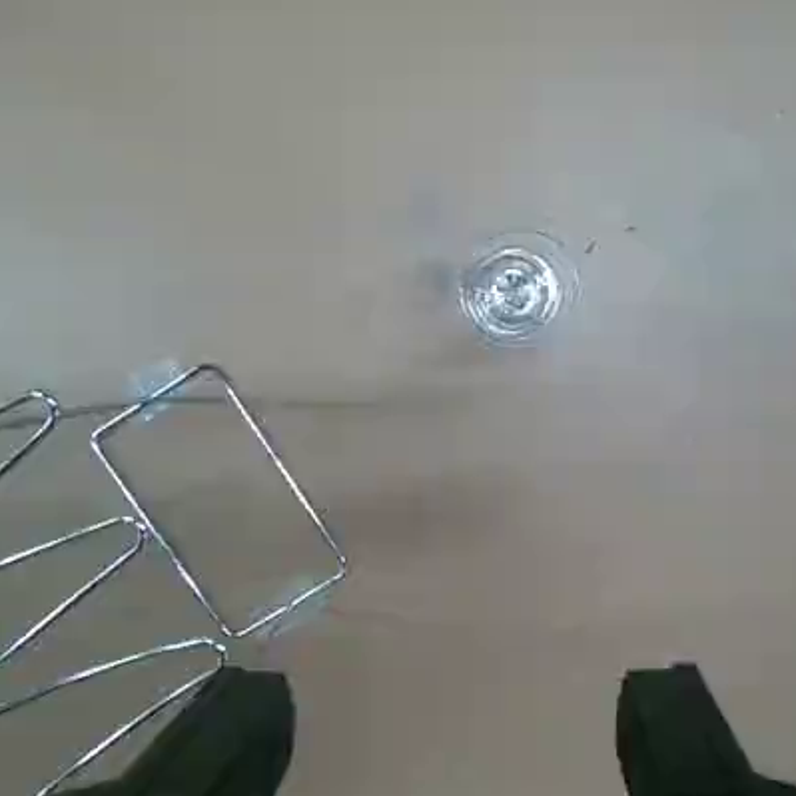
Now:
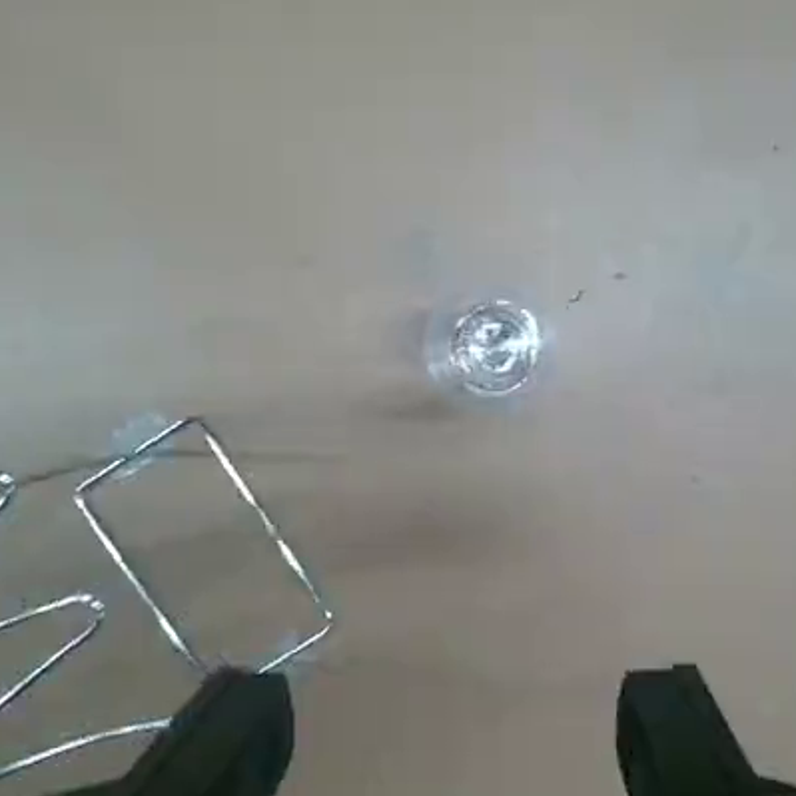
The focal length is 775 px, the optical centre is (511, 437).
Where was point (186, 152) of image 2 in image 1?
[203, 100]
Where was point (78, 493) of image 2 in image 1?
[95, 439]
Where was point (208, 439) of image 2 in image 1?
[225, 387]
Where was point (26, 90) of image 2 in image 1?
[41, 35]
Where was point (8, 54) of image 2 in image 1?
out of view
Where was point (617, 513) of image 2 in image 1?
[625, 462]
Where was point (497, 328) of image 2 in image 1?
[517, 273]
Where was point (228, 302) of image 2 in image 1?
[245, 251]
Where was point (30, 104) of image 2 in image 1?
[45, 49]
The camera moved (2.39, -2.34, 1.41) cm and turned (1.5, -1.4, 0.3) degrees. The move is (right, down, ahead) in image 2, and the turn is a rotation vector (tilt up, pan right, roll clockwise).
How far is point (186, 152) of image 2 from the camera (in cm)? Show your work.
Same point in image 1: (203, 100)
Lens distortion: small
Corrected for the turn = (203, 100) rotated by (-1.5, 1.4, -0.3) degrees = (226, 128)
Disparity in x = 226 - 186 = 40 px
Pixels from centre = 226 - 511 = -285 px
Depth = (focal length × move right - pixels from centre × move ahead) / disparity = (775 × 2.39 - (-285) × 1.41) / 40 = (1852.25 - (-401.85)) / 40 = 2254.1 / 40 = 56.4 cm
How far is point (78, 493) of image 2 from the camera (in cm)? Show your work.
Same point in image 1: (95, 439)
Lens distortion: small
Corrected for the turn = (95, 439) rotated by (-1.5, 1.4, -0.3) degrees = (119, 461)
Disparity in x = 119 - 78 = 41 px
Pixels from centre = 119 - 511 = -392 px
Depth = (focal length × move right - pixels from centre × move ahead) / disparity = (775 × 2.39 - (-392) × 1.41) / 41 = (1852.25 - (-552.72)) / 41 = 2404.97 / 41 = 58.7 cm
